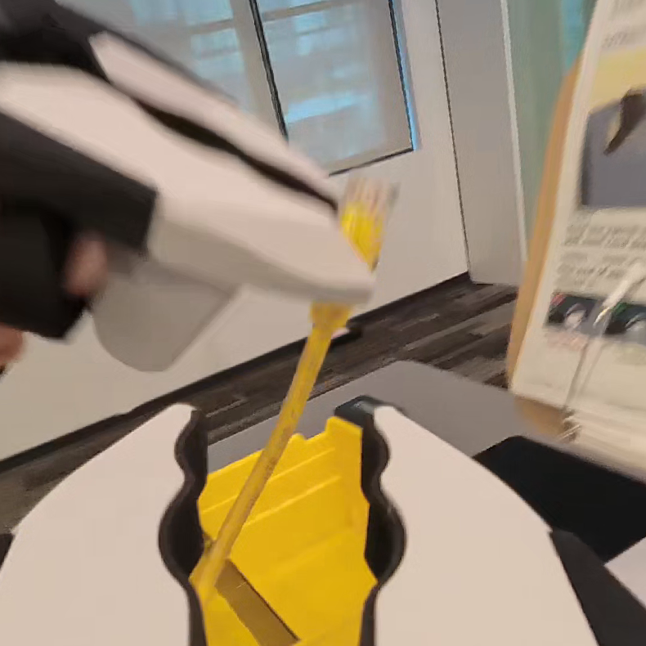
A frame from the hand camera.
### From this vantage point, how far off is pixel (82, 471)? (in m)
Around 0.10 m.

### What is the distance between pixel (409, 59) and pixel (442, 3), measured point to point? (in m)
Around 0.28 m.

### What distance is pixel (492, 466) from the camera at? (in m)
Around 0.61 m.

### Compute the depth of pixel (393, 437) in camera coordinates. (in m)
Around 0.11 m.

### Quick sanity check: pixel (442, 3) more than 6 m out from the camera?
Nope.

